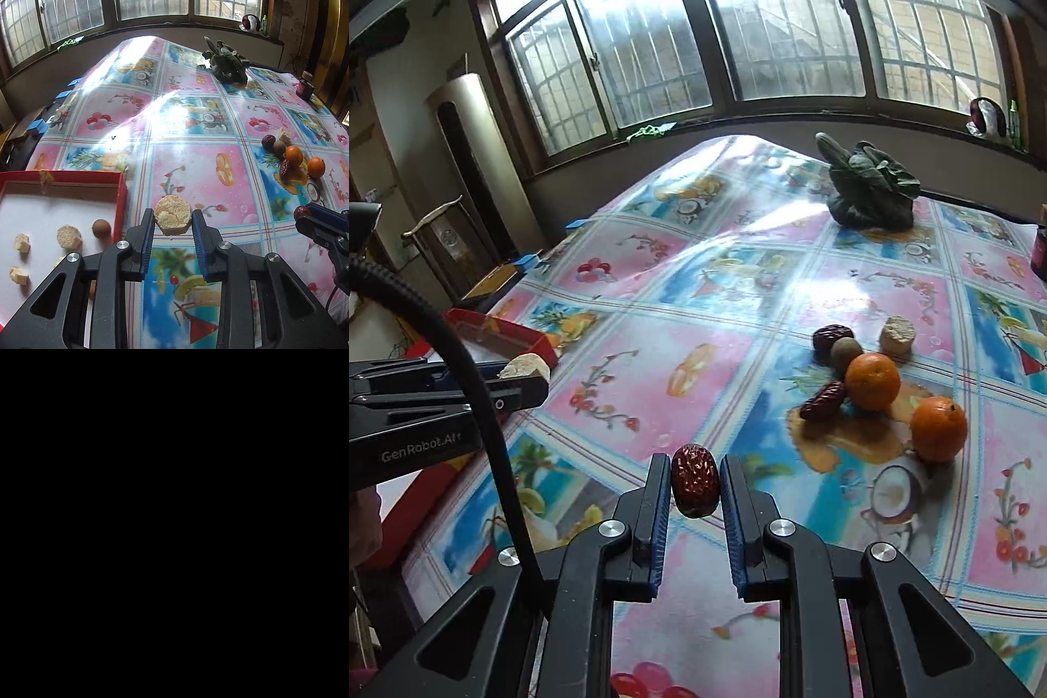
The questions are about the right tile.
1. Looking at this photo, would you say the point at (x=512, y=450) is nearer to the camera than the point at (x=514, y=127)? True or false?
True.
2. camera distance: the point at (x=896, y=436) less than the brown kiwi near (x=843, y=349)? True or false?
True.
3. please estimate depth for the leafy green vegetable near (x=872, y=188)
The leafy green vegetable near (x=872, y=188) sits about 34 cm away.
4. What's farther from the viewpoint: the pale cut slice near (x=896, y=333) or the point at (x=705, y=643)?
The pale cut slice near (x=896, y=333) is more distant.
